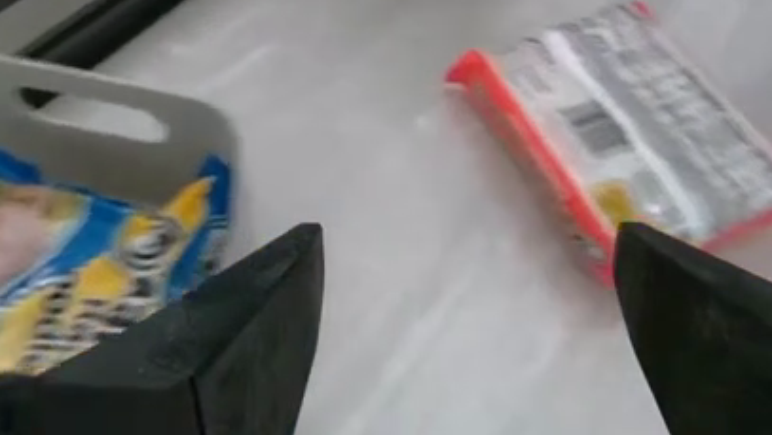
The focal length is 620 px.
Judging by the camera image, is 'the gripper is not to the right of the packet seen at (640, 147)' false or true?
true
Swinging the camera right or left: which one points it more away from the packet seen at (640, 147)?
left
